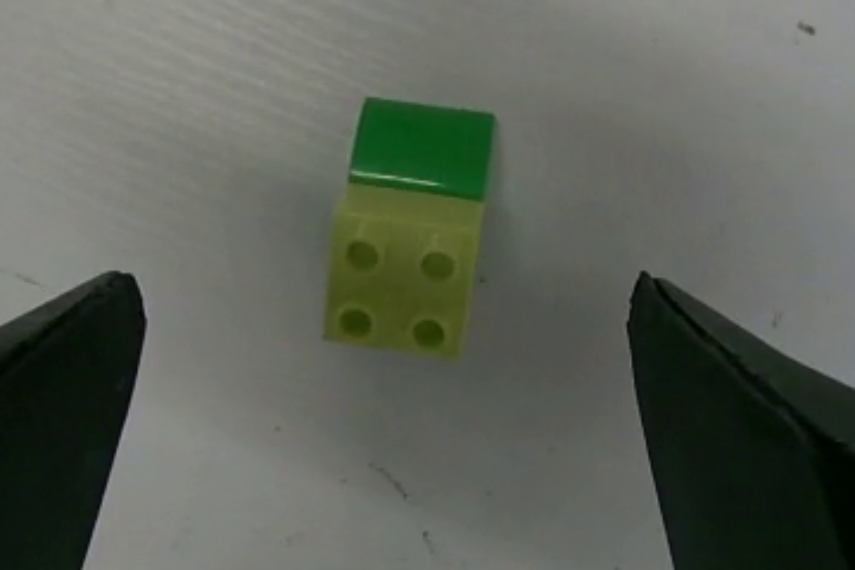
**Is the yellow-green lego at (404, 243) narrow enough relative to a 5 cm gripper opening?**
Yep.

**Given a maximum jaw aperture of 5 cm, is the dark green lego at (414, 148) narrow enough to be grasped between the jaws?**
Yep.

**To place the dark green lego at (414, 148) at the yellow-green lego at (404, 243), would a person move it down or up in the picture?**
Down.

